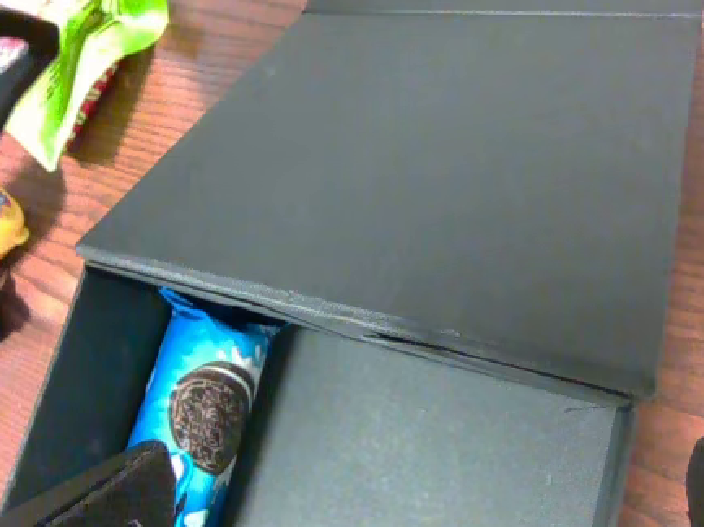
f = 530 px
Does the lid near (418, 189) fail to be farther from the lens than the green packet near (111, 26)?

yes

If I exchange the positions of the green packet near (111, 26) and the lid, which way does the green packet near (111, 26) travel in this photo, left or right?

right

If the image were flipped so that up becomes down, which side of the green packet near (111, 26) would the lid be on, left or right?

right

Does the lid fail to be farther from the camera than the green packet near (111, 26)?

yes

